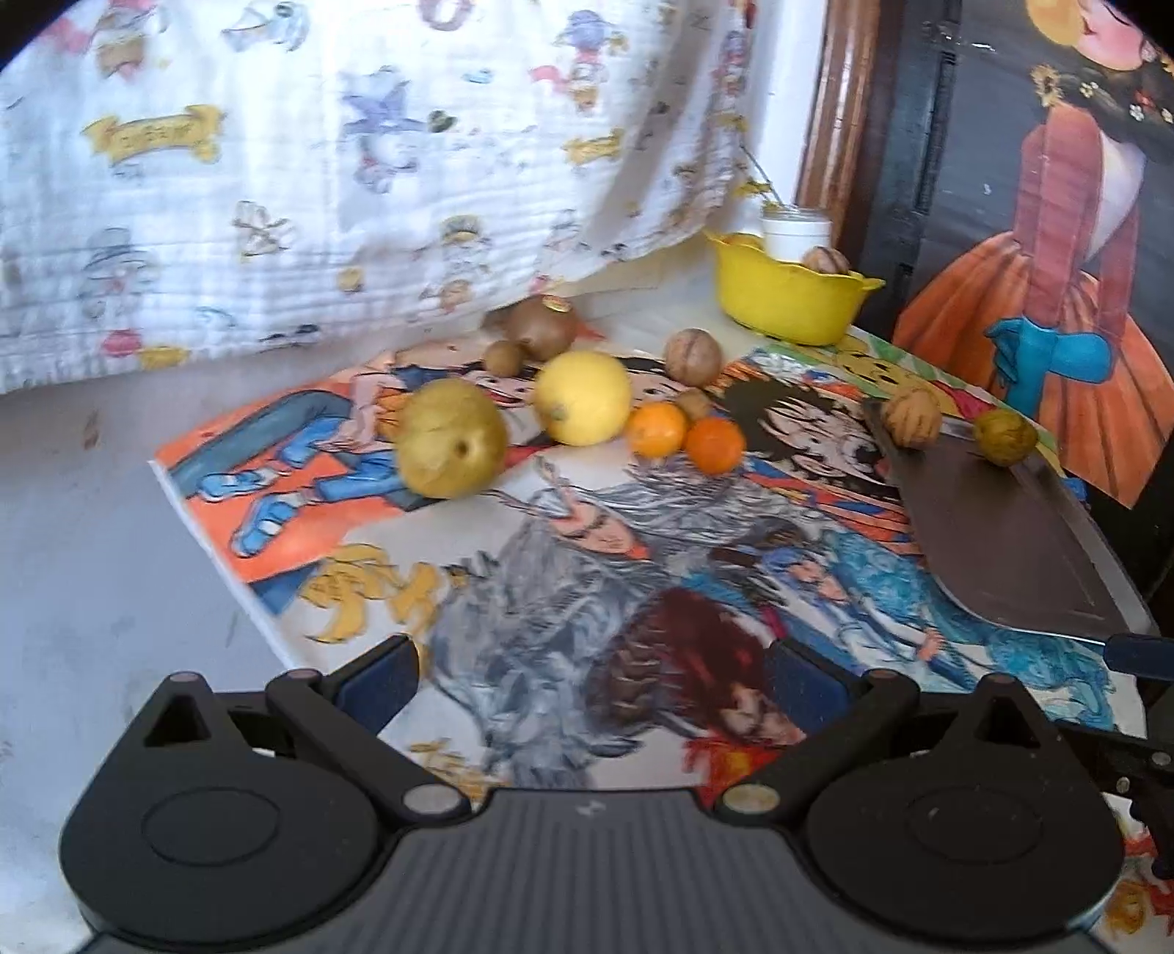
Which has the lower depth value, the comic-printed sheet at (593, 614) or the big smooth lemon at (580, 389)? comic-printed sheet
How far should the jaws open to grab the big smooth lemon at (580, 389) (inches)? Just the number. 2.1
